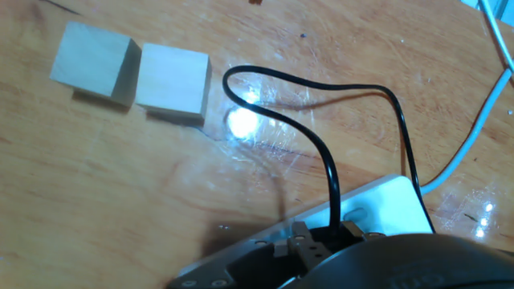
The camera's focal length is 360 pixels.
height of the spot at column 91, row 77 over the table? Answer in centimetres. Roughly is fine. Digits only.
5
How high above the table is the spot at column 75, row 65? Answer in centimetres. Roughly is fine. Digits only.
5
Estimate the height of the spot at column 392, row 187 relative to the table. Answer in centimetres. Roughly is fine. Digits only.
3
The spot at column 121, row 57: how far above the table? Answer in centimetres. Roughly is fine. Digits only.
5
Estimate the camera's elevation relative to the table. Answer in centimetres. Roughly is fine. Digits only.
33
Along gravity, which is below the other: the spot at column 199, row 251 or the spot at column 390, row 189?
spot at column 199, row 251
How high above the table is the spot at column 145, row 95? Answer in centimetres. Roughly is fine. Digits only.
5
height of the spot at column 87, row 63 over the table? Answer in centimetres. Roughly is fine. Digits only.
5
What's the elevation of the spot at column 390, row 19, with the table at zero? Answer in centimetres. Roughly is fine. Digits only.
0
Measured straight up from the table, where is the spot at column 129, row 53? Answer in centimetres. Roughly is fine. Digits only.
5
